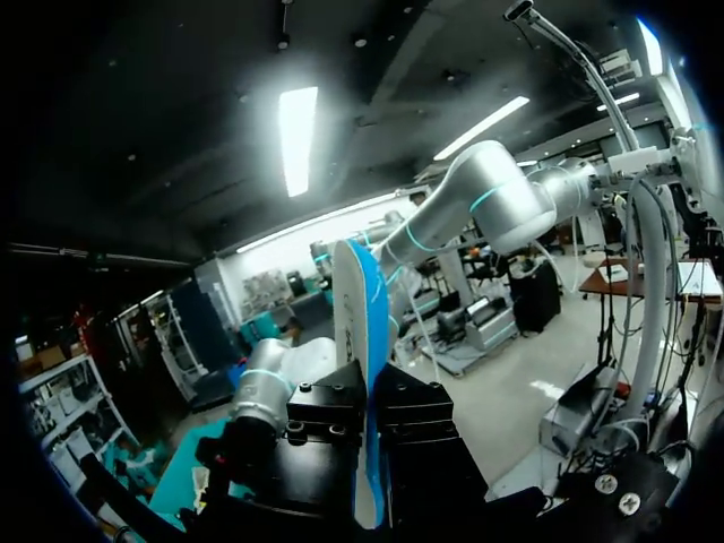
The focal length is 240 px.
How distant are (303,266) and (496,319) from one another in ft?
18.32

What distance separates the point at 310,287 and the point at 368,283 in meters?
6.59

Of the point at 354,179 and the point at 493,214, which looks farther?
the point at 354,179

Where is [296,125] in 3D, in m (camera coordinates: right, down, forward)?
(-0.654, -1.342, 1.666)

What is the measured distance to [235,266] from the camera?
604.7 centimetres

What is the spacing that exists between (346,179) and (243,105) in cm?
430.0

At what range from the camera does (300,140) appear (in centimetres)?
198.2

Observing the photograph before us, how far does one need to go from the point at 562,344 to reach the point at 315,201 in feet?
19.92

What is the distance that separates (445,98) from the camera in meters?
2.86

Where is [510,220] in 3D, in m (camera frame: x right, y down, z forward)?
(0.210, -0.092, 0.312)

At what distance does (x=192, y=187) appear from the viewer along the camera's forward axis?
9.733ft

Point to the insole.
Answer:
(362, 339)

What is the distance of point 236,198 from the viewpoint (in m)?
4.34

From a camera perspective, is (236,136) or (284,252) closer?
(236,136)

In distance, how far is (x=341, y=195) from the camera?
19.855ft

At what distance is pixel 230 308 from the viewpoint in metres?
5.65

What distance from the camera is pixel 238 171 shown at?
3339mm

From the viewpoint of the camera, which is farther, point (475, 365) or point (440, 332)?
point (440, 332)
